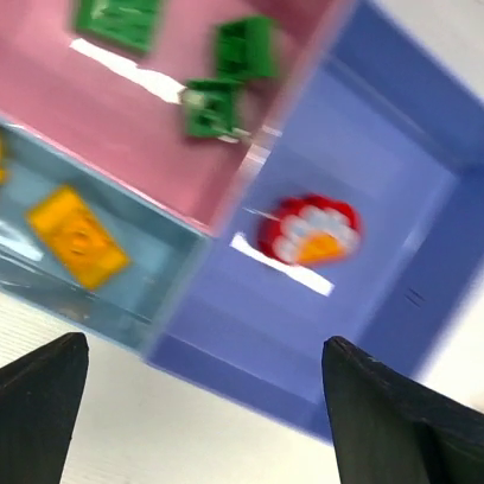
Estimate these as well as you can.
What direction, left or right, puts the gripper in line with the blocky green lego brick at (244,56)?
Going by the photo, right.

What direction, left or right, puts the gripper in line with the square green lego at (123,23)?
Going by the photo, left.

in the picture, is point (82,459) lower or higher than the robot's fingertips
Point (82,459) is lower in the picture.

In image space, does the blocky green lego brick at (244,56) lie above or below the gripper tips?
The blocky green lego brick at (244,56) appears above the gripper tips in the image.

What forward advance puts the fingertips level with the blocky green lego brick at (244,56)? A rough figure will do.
Close to 8 inches.

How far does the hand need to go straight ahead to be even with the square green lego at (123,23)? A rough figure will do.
Approximately 8 inches.

